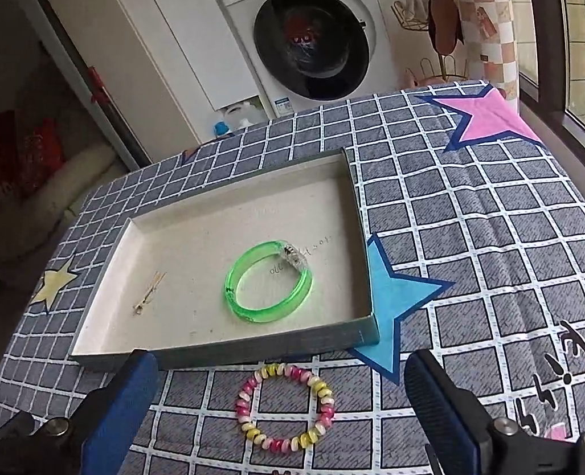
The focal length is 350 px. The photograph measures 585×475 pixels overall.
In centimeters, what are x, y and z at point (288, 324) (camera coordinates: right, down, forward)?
(-0.3, 6.8, 26.6)

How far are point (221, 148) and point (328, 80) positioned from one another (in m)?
0.935

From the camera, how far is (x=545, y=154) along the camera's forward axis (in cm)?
30.2

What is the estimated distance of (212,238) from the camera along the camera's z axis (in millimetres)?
380

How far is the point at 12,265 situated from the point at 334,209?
169.8cm

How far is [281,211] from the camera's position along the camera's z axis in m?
0.372

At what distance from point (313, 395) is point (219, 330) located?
105 mm

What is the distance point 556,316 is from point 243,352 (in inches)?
9.10

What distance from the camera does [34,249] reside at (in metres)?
1.194

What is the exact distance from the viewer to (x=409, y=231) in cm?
29.5

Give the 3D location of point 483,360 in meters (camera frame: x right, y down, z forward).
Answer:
(0.126, 0.078, 0.194)

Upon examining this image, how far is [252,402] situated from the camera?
0.232m

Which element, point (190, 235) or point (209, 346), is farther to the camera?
point (190, 235)

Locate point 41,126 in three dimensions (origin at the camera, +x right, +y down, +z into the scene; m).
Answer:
(-1.286, -0.603, 1.414)

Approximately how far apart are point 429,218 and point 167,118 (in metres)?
1.201

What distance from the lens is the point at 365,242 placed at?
257mm

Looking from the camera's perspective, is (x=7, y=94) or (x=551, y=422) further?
(x=7, y=94)

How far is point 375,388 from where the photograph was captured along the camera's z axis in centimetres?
21.1

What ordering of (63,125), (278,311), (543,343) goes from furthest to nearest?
1. (63,125)
2. (278,311)
3. (543,343)

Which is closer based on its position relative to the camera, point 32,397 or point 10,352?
point 32,397

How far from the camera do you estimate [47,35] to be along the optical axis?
96.4 centimetres

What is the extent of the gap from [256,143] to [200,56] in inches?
45.04

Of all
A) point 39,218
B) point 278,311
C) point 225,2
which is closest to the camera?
point 278,311
